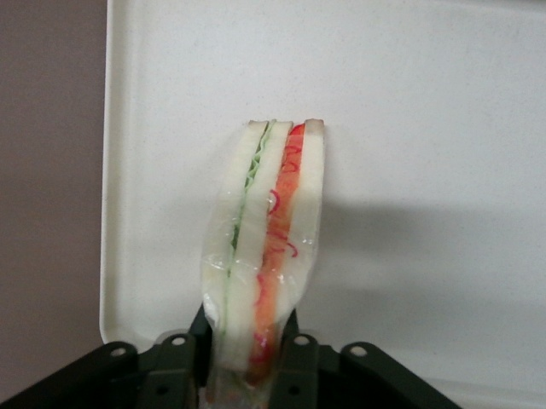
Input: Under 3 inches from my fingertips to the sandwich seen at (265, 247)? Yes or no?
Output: yes
